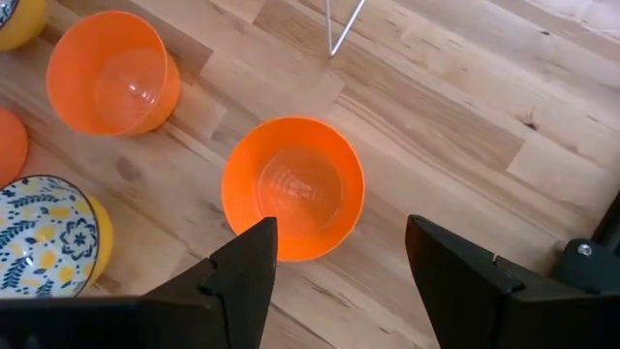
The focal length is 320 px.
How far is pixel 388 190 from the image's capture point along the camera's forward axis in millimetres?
297

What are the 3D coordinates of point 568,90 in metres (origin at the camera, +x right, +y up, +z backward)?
(0.232, 0.079, -0.287)

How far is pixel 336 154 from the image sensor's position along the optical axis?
28.4 centimetres

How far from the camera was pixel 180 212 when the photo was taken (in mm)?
318

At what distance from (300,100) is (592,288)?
292 millimetres

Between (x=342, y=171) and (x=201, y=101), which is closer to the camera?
(x=342, y=171)

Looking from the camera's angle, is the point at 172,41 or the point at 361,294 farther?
the point at 172,41

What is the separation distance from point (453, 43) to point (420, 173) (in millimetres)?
131

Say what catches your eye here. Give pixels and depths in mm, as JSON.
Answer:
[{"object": "orange bowl", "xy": [294, 189], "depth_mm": 302}]

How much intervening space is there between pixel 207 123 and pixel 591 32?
0.377 m

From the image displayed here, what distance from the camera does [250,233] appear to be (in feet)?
0.293

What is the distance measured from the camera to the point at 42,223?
1.020 feet

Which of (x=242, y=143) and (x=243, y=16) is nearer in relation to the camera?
(x=242, y=143)

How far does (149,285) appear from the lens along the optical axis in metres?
0.314

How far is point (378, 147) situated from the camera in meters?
0.302

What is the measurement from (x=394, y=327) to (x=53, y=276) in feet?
1.091

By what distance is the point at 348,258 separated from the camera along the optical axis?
295mm

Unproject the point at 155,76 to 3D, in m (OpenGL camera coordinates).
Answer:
(-0.170, 0.105, -0.328)
